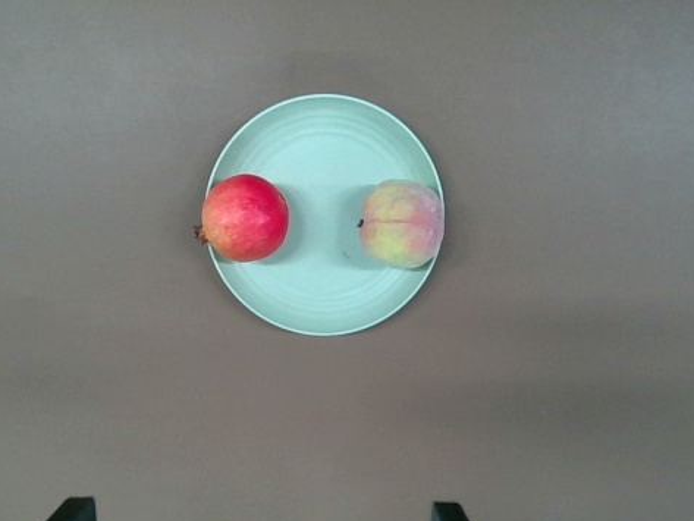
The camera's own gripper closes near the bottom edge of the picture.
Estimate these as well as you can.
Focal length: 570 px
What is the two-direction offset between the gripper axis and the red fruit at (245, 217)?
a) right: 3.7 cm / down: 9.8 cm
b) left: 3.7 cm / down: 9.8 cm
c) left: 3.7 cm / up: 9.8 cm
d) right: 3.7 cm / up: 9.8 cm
c
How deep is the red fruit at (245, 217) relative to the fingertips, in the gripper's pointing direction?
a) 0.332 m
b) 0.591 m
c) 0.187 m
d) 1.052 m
a
